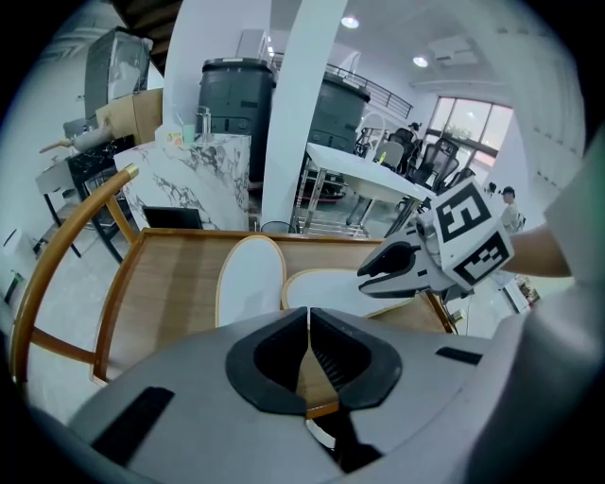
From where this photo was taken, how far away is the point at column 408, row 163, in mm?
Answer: 1916
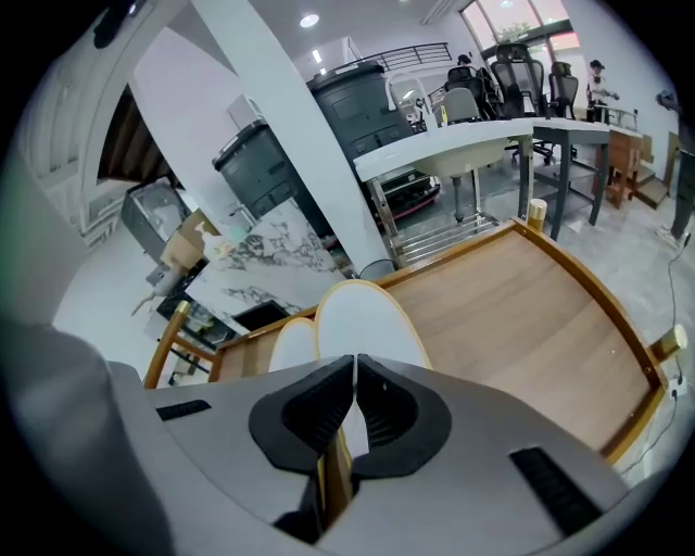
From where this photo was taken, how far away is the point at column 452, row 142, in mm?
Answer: 379
